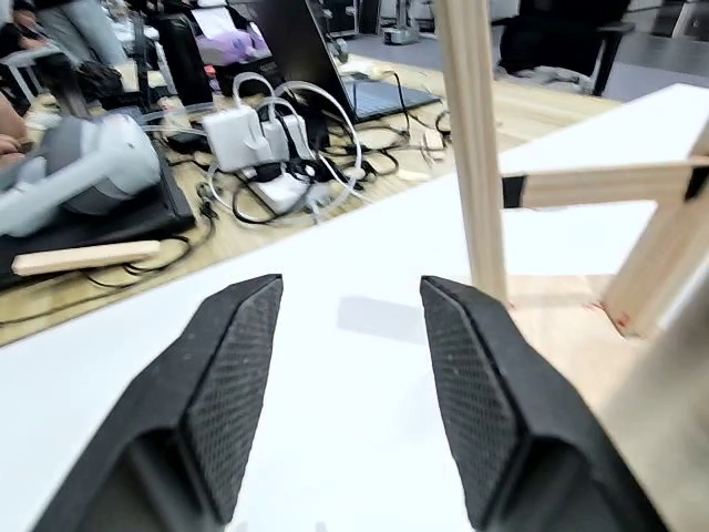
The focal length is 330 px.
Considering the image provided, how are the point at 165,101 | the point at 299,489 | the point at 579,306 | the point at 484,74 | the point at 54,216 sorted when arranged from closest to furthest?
the point at 484,74 → the point at 299,489 → the point at 579,306 → the point at 54,216 → the point at 165,101

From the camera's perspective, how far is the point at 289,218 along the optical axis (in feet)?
1.425

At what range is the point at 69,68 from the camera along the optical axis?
2.872 ft

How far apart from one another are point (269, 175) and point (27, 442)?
0.358m

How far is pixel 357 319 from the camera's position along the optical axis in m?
0.296

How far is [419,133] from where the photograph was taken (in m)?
0.633

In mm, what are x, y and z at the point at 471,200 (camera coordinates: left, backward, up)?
(-61, -172, 38)

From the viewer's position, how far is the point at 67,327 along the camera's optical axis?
1.016 ft

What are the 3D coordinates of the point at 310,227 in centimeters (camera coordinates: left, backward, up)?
(5.2, -41.9, 5.8)

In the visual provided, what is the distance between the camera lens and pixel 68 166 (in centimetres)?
36.9

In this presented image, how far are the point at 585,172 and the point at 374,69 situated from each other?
1.143 m

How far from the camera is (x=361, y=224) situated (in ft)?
1.336

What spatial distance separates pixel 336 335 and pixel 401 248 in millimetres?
132

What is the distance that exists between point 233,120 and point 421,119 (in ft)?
1.305

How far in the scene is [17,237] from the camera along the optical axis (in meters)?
0.396

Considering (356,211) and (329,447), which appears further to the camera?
(356,211)

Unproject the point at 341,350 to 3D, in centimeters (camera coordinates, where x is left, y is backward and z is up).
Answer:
(0.9, -27.2, -6.2)

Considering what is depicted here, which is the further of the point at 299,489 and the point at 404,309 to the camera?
the point at 404,309

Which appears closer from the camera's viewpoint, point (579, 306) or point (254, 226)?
point (579, 306)

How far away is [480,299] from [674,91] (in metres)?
0.980

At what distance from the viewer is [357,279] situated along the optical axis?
13.12 inches

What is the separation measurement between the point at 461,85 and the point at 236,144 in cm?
40.3

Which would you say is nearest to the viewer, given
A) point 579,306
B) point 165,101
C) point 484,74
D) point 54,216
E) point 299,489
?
point 484,74
